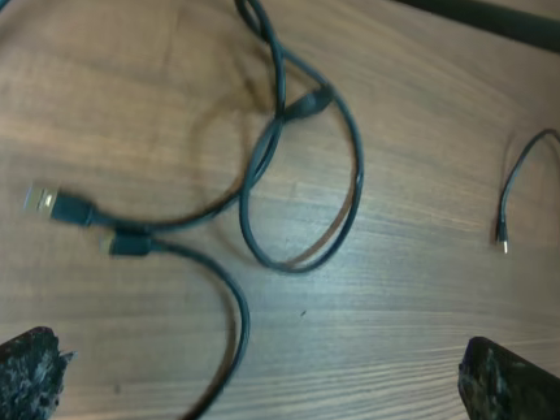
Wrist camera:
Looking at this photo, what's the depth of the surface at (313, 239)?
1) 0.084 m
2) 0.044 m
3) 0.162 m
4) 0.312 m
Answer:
4
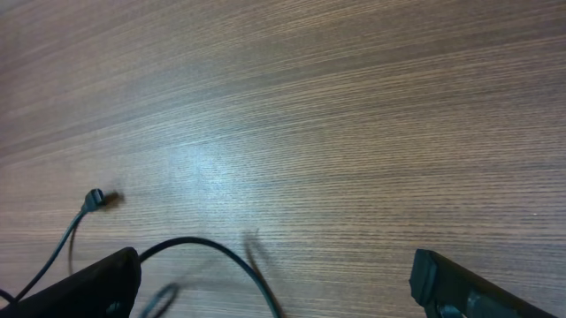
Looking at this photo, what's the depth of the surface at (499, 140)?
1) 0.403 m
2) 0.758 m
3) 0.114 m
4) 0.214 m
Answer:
4
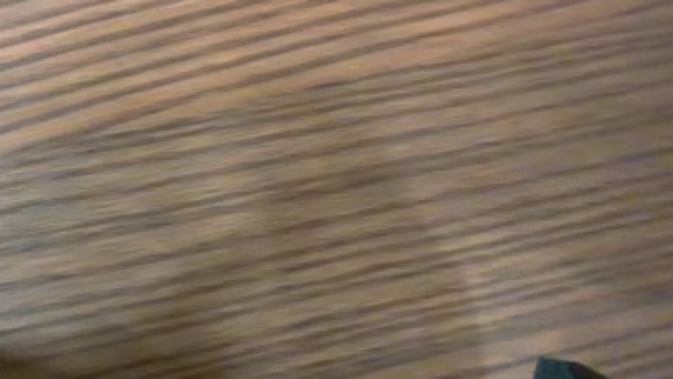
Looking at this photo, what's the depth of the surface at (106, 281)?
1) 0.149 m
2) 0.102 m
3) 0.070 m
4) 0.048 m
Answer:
2
